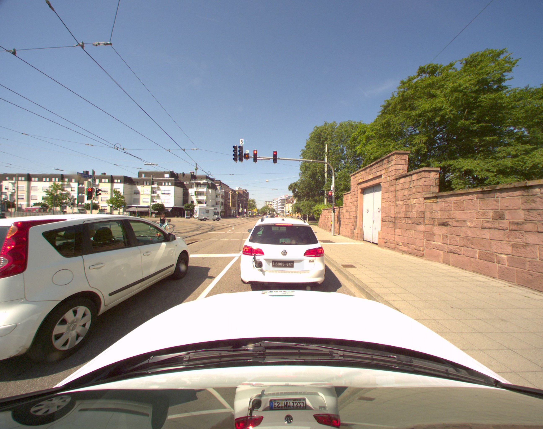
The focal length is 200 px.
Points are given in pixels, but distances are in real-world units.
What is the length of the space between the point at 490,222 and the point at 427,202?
1.93m

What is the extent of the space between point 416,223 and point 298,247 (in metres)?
5.16

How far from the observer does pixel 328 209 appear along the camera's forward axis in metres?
18.5

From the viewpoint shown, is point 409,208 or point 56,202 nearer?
point 409,208

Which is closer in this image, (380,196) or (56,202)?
(380,196)

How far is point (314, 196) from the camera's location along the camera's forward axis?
32920 mm

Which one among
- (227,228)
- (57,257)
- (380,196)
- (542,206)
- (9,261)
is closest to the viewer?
(9,261)

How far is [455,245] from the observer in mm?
5303

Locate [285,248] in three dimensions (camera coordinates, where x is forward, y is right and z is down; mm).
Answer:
(3677, 176, 630)

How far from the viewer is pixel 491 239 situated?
4402 mm

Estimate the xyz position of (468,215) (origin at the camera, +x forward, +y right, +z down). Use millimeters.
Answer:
(4938, 4694, 43)

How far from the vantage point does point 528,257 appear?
12.3ft

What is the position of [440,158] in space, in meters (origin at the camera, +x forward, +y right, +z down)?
(12.39, 10.05, -3.31)

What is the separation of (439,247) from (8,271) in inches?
321

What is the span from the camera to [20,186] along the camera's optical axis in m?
61.4

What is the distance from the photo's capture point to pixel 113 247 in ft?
10.4

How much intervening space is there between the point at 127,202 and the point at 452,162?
77.0 metres

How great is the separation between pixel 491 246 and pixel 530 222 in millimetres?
853

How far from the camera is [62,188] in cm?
6187

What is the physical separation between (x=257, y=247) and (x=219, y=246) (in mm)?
6277

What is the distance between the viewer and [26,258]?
6.51 ft

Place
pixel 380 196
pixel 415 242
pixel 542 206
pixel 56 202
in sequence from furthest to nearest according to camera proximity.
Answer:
pixel 56 202
pixel 380 196
pixel 415 242
pixel 542 206

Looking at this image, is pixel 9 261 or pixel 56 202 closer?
pixel 9 261
